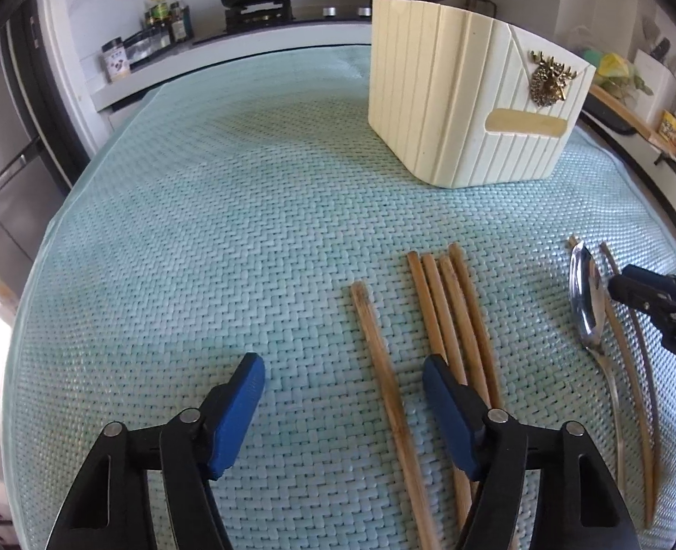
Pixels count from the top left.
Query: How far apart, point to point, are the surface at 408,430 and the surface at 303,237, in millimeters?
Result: 114
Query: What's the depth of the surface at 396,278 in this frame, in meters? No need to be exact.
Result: 0.14
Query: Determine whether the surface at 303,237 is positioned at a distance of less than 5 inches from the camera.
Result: no
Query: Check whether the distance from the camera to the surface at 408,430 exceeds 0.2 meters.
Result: no
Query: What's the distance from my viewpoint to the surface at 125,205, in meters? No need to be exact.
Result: 0.19
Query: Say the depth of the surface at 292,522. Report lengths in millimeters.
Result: 81
